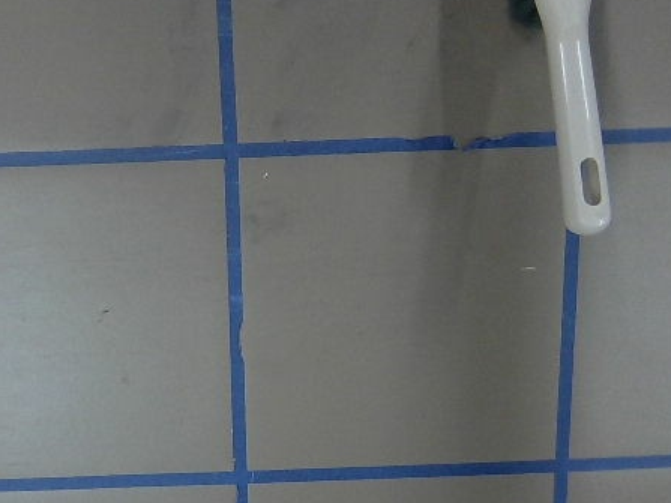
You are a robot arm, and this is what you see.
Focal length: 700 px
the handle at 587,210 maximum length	4.8 in
